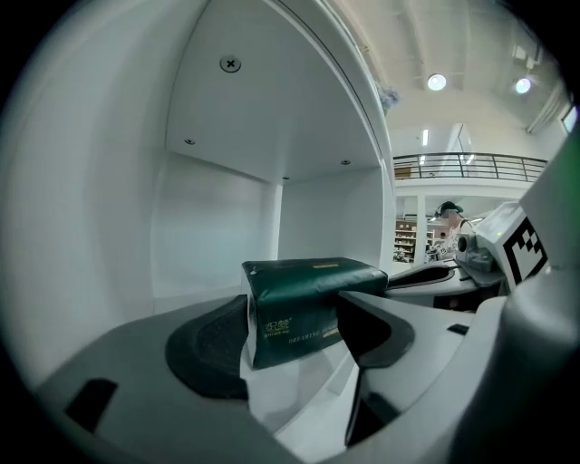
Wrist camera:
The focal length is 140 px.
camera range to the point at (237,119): 11.3 cm
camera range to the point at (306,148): 16.6 cm
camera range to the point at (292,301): 8.3 cm
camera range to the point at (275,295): 8.0 cm
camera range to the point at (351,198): 21.4 cm
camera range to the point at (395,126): 368.3 cm
